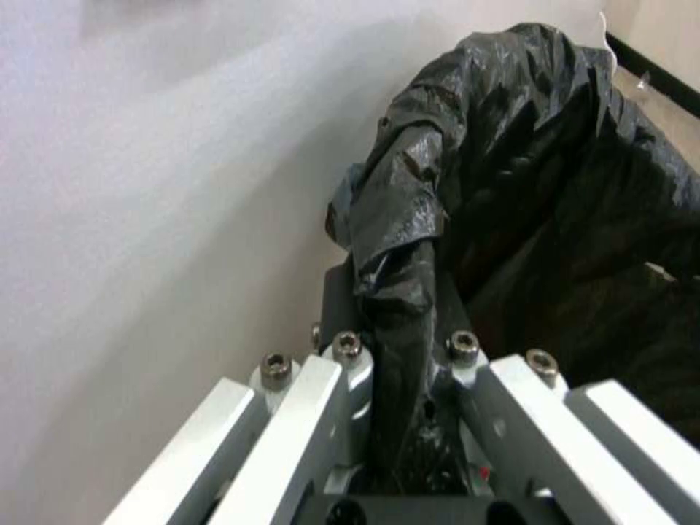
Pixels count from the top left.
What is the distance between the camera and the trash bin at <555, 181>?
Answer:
It's roughly 6.9 inches from the lens.
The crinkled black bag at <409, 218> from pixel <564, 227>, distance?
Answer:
Looks like 5.0 inches.
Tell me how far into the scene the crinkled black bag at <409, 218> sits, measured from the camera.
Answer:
Close to 4.2 inches.
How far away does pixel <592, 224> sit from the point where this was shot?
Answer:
I'd say 7.3 inches.
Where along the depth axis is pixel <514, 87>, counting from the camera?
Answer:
Roughly 5.8 inches from the viewpoint.
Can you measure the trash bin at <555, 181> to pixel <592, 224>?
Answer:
I get 1.3 inches.
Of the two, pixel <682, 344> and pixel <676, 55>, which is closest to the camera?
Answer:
Pixel <682, 344>, it seems.
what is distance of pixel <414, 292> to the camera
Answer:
It's roughly 3.9 inches from the lens.
